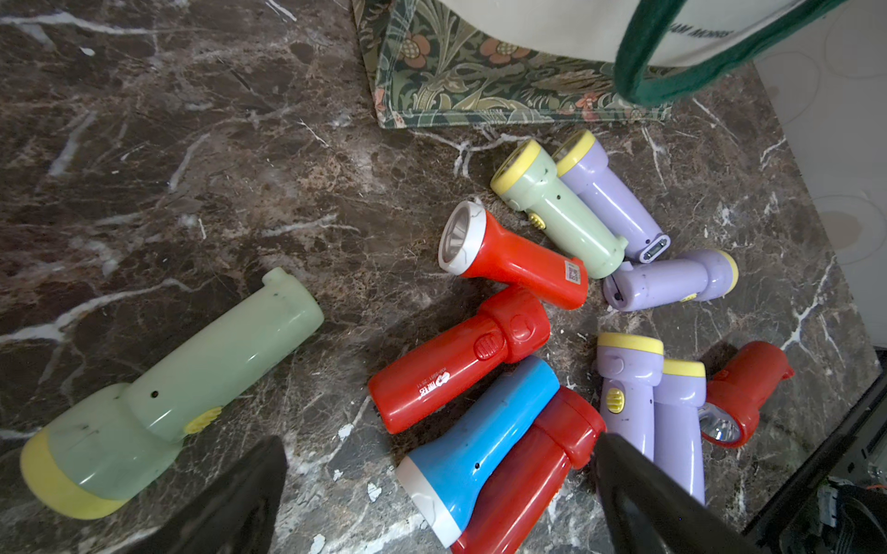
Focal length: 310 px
**Question:** Give the horizontal offset in the image from the fingertips to the lilac flashlight @ (583,171). [millimeters]
**Answer:** 117 to the right

**Question:** Along the approach axis, how far is the lilac flashlight @ (583,171) ahead of the jaws (millimeters)? Just the number.
**Answer:** 198

**Question:** Where does the lilac flashlight @ (583,171) lie vertically with respect to the gripper's line of approach, according to the wrist camera (millimeters)?
**Answer:** 46 up

